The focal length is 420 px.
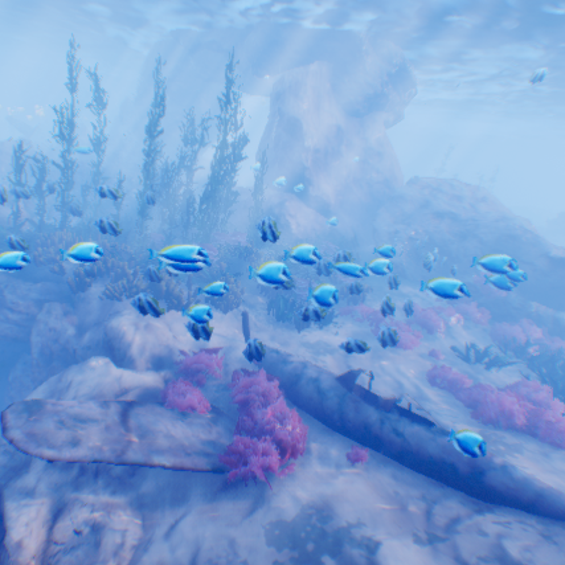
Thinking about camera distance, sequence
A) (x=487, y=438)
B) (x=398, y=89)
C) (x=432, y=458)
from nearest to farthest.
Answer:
(x=432, y=458)
(x=487, y=438)
(x=398, y=89)

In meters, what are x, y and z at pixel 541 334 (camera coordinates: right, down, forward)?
(9.79, 1.89, 17.18)

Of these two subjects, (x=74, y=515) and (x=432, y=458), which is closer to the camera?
(x=74, y=515)

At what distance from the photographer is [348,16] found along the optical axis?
21433 millimetres

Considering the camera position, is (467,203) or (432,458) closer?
(432,458)

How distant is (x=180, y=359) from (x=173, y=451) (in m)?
3.62

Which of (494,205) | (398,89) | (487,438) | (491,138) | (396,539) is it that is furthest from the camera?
(491,138)

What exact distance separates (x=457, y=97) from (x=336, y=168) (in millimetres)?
21684

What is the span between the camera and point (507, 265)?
886 centimetres

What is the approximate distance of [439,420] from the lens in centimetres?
1043

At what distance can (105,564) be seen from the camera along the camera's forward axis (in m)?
5.96

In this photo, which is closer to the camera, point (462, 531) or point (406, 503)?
point (462, 531)

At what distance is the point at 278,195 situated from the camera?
22.7 m

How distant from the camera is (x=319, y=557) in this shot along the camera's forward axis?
5.80 m

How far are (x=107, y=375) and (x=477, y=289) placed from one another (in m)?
14.8

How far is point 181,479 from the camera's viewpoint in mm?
7607

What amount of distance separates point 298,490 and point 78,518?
11.4ft

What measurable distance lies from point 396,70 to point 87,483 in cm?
2616

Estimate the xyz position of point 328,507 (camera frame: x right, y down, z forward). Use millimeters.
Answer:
(669, 3406, 6763)

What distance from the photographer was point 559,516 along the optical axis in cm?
662

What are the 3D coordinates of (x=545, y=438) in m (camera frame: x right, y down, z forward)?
(5.64, 3.33, 9.90)

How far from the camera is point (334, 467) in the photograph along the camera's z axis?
788 cm

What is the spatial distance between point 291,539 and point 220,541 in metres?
1.03
